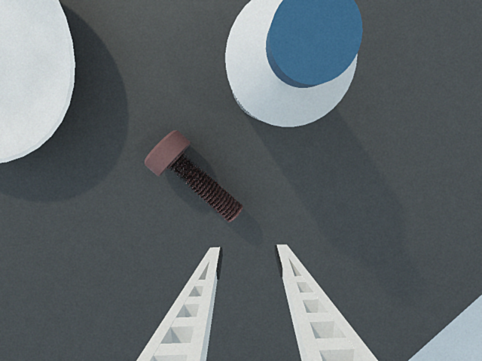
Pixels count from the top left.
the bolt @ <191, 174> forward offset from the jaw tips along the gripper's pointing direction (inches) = 3.7
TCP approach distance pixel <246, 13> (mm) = 23
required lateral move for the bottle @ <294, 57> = right
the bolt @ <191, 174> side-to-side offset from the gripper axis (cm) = left: 4.3
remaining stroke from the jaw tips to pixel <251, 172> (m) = 0.118
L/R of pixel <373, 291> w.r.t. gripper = right
